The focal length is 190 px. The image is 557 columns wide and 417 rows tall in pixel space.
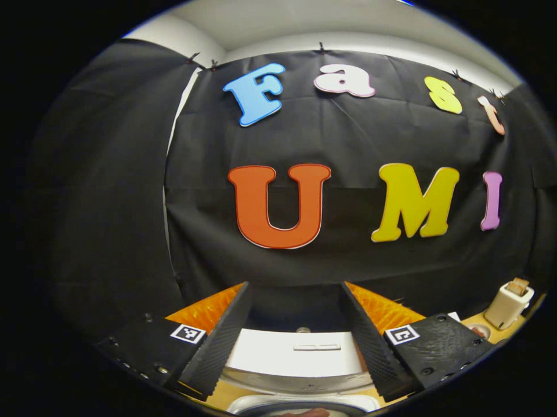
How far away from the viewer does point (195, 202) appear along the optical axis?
0.644m

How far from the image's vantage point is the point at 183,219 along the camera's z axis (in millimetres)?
638

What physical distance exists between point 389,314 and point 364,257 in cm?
55.1

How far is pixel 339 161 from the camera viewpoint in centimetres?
56.0

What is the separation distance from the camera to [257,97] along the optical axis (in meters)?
0.613

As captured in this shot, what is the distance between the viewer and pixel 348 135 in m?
0.548

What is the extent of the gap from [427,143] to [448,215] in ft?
1.108

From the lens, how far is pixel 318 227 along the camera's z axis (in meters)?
0.591

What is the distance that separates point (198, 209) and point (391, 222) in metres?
0.692

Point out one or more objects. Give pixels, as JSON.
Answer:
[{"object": "table", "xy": [502, 333]}]

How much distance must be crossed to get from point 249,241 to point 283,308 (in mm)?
325

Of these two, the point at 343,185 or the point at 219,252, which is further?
the point at 219,252

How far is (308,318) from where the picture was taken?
0.599 m

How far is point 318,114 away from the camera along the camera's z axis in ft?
1.868

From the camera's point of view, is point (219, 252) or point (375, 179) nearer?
point (375, 179)

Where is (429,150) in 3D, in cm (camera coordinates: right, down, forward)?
(54.0, -25.1, 47.8)

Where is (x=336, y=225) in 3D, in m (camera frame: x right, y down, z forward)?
(0.188, 0.064, 0.584)
